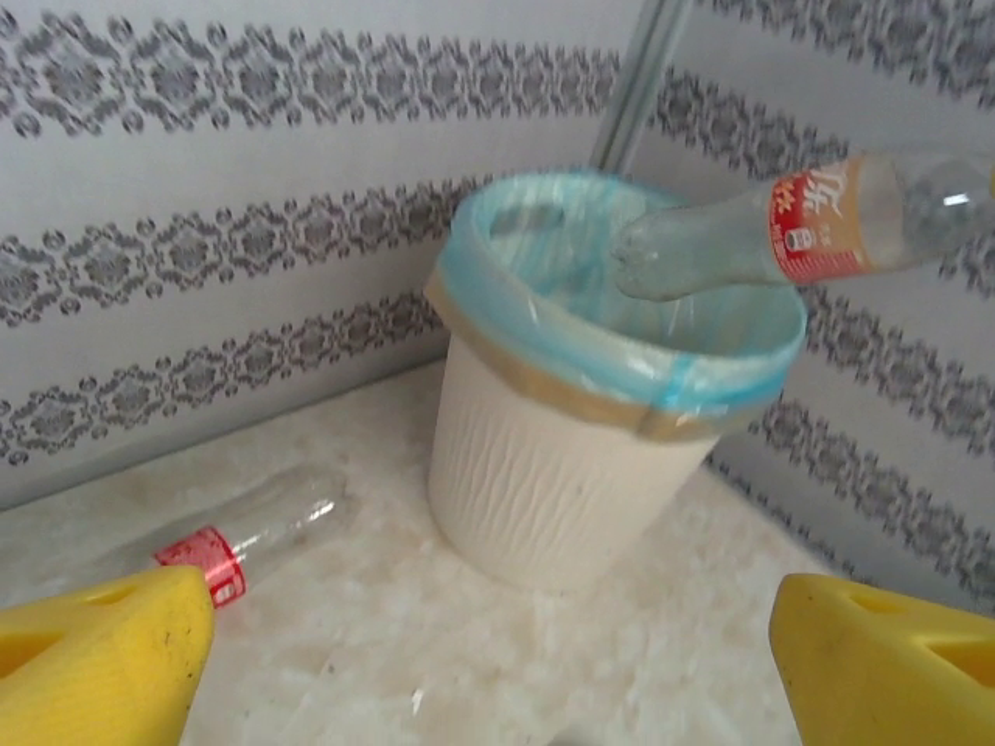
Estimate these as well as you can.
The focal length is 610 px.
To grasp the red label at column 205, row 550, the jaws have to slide left.
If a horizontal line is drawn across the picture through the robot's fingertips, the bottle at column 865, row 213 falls above it.
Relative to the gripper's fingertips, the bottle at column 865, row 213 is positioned 18.1 centimeters to the right, 1.5 centimeters up and 23.1 centimeters forward.
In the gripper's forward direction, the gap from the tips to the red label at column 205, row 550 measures 28.0 centimeters.
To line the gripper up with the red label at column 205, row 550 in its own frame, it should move 21.2 centimeters to the left and 24.3 centimeters down.
